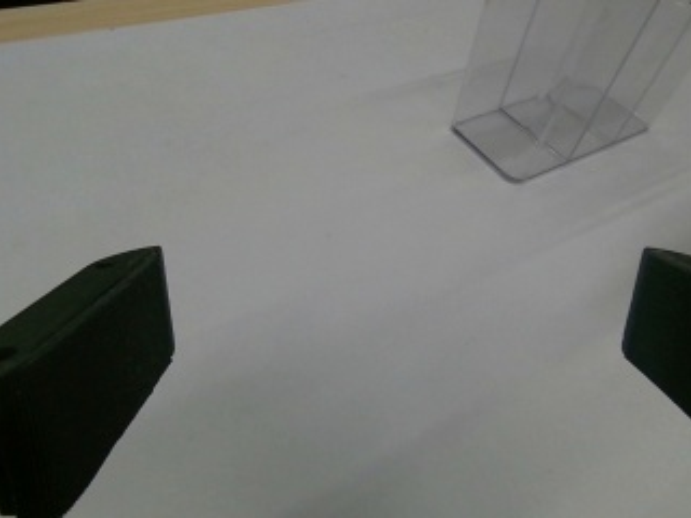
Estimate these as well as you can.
Of the two, point <562, 413> and the container located at <568, 87>, the one nearest the camera is point <562, 413>.
Relative to point <575, 55>, point <106, 59> is further back by 10.8 cm.
Point <480, 428> lies at roughly 17.0 cm from the camera.
The vector from the container located at <568, 87> to point <435, 126> has a length of 8.9 cm.
The range from the camera to point <435, 126> is 28.3 cm.
Relative to the camera, point <204, 78> sits at a depth of 29.7 cm.
